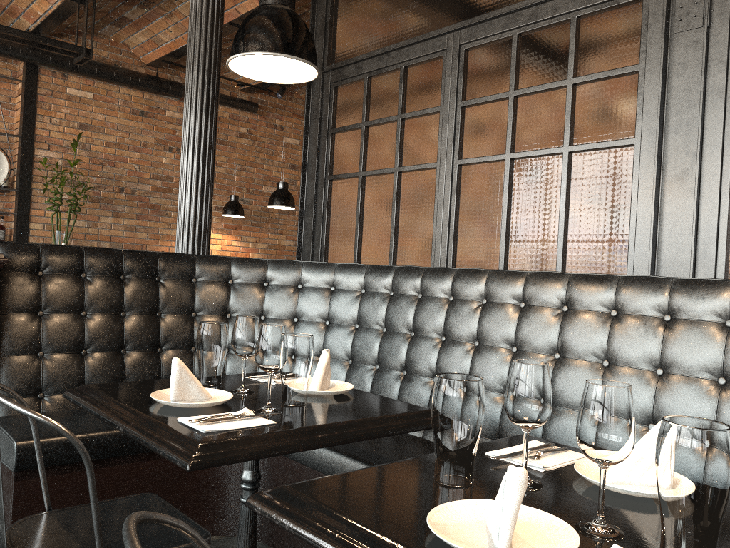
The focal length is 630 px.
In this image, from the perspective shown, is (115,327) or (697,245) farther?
(115,327)

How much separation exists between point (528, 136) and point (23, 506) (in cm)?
258

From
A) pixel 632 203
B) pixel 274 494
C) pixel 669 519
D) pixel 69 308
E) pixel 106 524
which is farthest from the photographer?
pixel 69 308

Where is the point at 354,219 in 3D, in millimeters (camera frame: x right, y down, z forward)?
(-64, -336, 3893)

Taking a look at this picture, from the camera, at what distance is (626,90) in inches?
104

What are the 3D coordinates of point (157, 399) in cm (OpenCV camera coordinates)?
(-57, 35, 175)

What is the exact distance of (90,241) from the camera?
717 cm

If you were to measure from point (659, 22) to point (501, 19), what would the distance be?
80cm

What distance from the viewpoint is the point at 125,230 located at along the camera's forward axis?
293 inches

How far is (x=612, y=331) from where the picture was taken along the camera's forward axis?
6.99 ft

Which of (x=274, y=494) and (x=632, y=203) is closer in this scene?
(x=274, y=494)

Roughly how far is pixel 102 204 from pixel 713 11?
6.52 m

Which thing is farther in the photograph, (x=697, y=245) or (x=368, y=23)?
(x=368, y=23)

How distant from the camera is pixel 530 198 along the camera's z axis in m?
2.96

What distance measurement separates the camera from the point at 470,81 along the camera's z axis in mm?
3257

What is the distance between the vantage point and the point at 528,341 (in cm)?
235

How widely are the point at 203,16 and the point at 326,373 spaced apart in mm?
2533

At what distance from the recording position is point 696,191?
2365 mm

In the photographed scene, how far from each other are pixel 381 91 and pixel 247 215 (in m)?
5.07

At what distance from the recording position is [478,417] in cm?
121

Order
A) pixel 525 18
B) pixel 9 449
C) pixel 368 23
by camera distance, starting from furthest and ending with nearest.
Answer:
pixel 368 23, pixel 525 18, pixel 9 449

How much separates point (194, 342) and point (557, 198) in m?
1.86

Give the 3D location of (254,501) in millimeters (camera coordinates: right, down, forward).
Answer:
(-203, 417, 1160)
